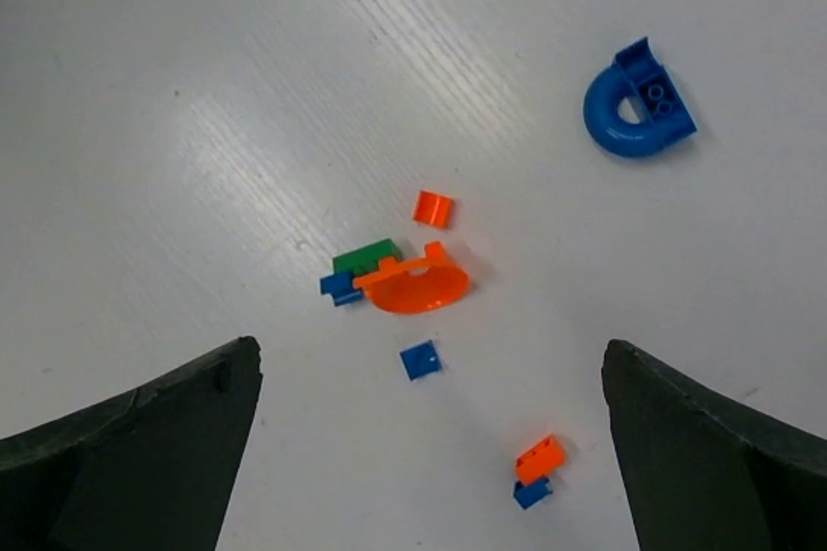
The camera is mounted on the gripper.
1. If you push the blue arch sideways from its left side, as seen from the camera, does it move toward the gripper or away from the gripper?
away from the gripper
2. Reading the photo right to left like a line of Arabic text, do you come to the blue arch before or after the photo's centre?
before
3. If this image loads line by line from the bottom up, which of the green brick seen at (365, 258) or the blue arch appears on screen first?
the green brick
